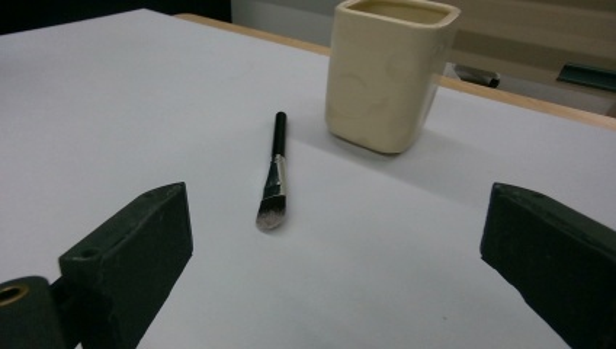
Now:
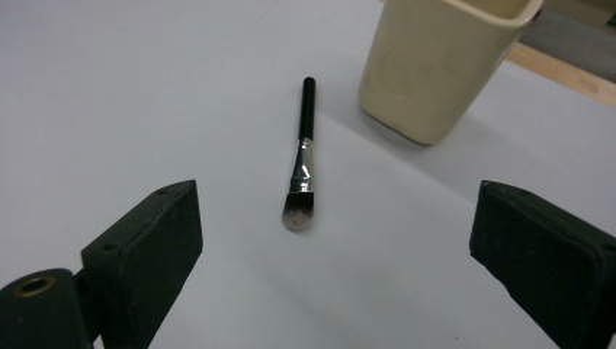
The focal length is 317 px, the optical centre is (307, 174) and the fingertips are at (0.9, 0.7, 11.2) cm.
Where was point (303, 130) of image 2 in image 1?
[276, 149]
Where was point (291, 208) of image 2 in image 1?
[263, 211]
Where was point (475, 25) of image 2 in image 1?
[403, 30]
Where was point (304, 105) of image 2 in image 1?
[276, 132]
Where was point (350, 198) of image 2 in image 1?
[323, 202]
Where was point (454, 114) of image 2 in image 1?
[408, 117]
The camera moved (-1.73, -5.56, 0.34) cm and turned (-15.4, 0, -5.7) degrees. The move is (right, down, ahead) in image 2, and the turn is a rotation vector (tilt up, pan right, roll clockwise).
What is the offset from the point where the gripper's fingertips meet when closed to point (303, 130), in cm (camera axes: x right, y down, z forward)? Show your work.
Same point in image 1: (276, 149)
Lens distortion: small
With the camera's turn undone = (276, 149) rotated by (15.4, 0, 5.7) degrees = (281, 56)
Disparity in y = 56 − 130 = -74 px
Pixels from centre = 56 − 174 = -118 px
Depth = (focal length × move down − pixels from centre × move ahead) ÷ disparity = (317 × (-5.56) − (-118) × 0.34) ÷ (-74) = (-1762.52 − (-40.12)) ÷ (-74) = -1722.4 ÷ (-74) = 23.3 cm
Right of the camera = (x − centre x) × depth ÷ focal length = (303 − 307) × 23.3 ÷ 317 = -0.3 cm
Down from the camera = (y − centre y) × depth ÷ focal length = (130 − 174) × 23.3 ÷ 317 = -3.2 cm
From the fingertips = (right, down, depth) − fingertips = (-0.3, -3.2, 23.3) − (0.9, 0.7, 11.2) = (-1.2, -3.9, 12.1) cm
Would the fingertips close on that exact spot? no
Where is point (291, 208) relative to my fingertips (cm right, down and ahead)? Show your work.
Same point in image 1: (263, 211)
Lens distortion: small
With the camera's turn undone = (263, 211) rotated by (15.4, 0, 5.7) degrees = (264, 121)
Disparity in y = 121 − 208 = -87 px
Pixels from centre = 121 − 174 = -53 px
Depth = (focal length × move down − pixels from centre × move ahead) ÷ disparity = (317 × (-5.56) − (-53) × 0.34) ÷ (-87) = (-1762.52 − (-18.02)) ÷ (-87) = -1744.5 ÷ (-87) = 20.1 cm
Right of the camera = (x − centre x) × depth ÷ focal length = (291 − 307) × 20.1 ÷ 317 = -1.0 cm
Down from the camera = (y − centre y) × depth ÷ focal length = (208 − 174) × 20.1 ÷ 317 = 2.2 cm
From the fingertips = (right, down, depth) − fingertips = (-1.0, 2.2, 20.1) − (0.9, 0.7, 11.2) = (-1.9, 1.5, 8.9) cm
Would the fingertips close on that exact spot? no
